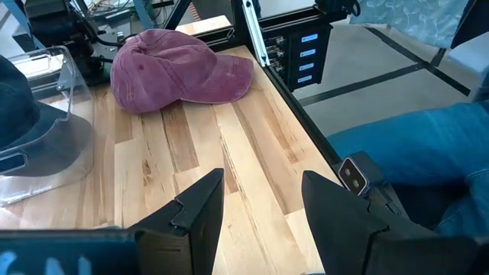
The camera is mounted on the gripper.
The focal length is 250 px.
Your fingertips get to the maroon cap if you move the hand 5.1 inches to the left, 0.9 inches up and 14.1 inches forward.
